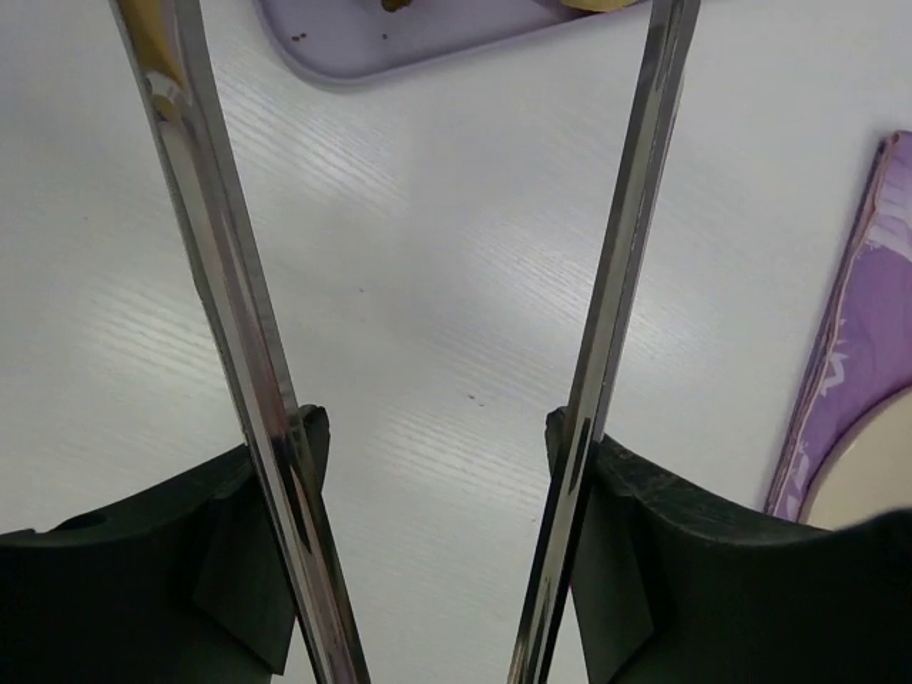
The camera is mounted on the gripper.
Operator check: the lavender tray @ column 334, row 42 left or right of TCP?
left
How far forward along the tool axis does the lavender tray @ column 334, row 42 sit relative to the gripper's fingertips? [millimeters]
175
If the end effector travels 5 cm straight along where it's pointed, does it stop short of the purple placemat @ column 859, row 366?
Yes
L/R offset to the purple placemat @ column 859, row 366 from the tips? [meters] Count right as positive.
0.251
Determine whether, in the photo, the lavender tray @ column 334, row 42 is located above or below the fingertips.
Above
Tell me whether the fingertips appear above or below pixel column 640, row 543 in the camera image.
Above
